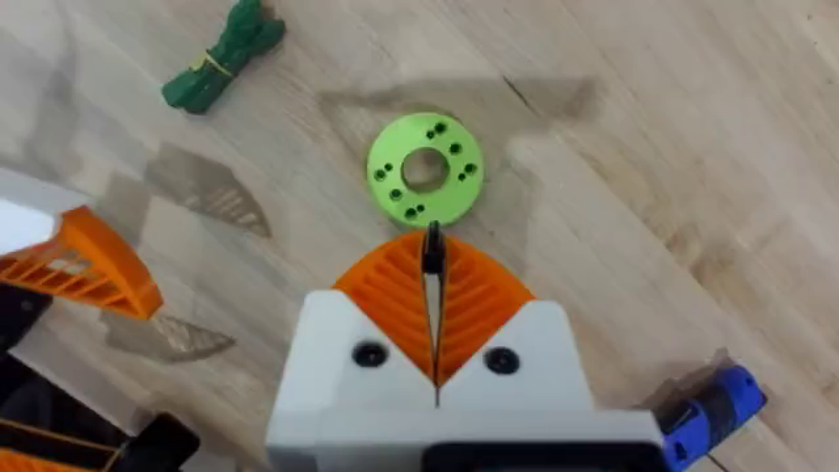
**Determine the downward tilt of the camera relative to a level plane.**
About 74°.

